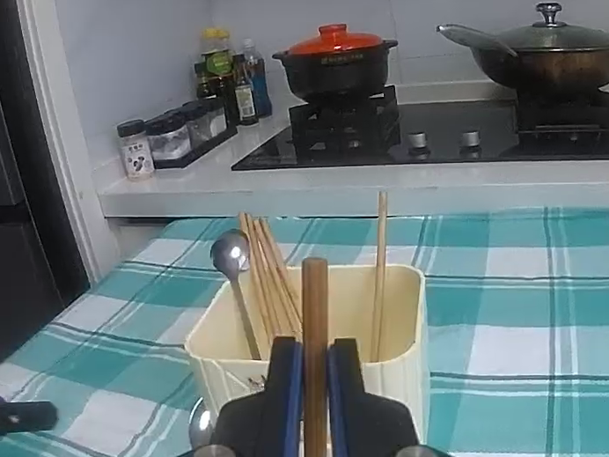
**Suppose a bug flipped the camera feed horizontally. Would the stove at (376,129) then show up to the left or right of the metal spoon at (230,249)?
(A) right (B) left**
B

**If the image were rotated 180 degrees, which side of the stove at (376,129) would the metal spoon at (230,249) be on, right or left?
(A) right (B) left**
A

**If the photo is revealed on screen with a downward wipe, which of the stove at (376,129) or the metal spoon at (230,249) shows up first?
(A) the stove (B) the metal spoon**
A

